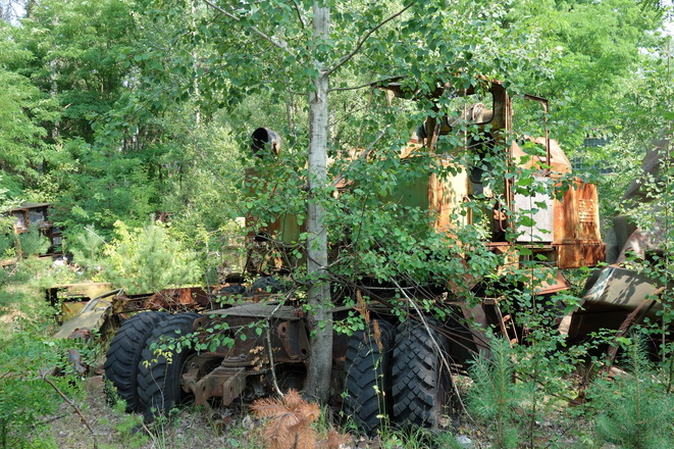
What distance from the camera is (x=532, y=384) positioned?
3600mm

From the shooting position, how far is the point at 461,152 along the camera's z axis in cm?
487

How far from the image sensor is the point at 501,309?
5575mm

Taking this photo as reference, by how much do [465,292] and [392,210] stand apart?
0.99 m

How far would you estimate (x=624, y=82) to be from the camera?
11518 mm

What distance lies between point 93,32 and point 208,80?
74.0ft

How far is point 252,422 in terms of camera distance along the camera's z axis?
16.7 feet

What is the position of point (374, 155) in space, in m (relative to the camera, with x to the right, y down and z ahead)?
(0.35, -0.63, 5.30)

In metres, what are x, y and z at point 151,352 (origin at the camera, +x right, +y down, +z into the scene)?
(-1.74, 1.20, 5.46)

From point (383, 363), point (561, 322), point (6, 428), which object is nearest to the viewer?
point (6, 428)

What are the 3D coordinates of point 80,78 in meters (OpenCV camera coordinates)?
(-11.67, -6.64, 26.70)

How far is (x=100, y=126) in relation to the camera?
4.89 meters

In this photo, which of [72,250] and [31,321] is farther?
[72,250]

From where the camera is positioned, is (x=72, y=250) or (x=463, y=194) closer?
(x=463, y=194)

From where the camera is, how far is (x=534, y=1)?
49.6 feet

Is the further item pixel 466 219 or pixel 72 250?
pixel 72 250

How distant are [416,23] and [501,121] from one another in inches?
68.6

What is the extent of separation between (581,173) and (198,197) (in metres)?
14.6

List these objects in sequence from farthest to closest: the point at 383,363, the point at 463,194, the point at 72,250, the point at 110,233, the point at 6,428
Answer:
the point at 110,233
the point at 72,250
the point at 463,194
the point at 383,363
the point at 6,428

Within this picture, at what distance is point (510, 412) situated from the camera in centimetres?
330

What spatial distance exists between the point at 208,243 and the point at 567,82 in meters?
11.8

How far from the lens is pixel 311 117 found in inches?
211

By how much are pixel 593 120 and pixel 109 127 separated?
11667 mm
